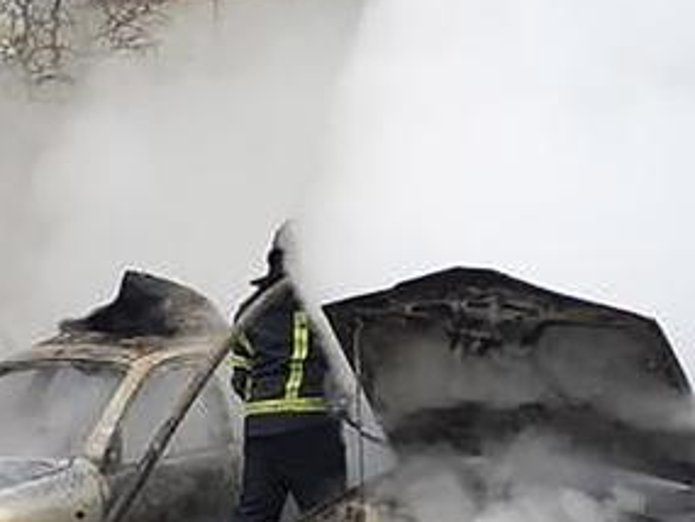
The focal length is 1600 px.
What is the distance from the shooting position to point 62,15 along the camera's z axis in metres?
12.7

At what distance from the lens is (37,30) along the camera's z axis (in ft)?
40.6

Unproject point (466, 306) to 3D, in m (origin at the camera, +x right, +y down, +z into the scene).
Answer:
(0.37, 0.14, 5.15)

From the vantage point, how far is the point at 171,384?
6808 mm

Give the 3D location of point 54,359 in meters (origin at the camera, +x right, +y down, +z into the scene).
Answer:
(-1.29, 0.44, 6.96)

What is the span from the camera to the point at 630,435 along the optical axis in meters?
5.33

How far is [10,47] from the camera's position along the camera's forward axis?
12.3 meters

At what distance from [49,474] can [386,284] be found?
1.53 m

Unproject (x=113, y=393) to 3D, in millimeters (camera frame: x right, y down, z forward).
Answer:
(-983, 557, 6636)

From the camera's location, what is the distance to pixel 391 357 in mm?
5498

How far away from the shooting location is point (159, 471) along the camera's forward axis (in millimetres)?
6695

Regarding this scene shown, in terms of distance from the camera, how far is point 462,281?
504 centimetres

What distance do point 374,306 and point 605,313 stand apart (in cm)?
79

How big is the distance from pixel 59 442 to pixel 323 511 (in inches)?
59.7

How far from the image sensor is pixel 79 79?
1184 centimetres

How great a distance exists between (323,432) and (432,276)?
1670 mm
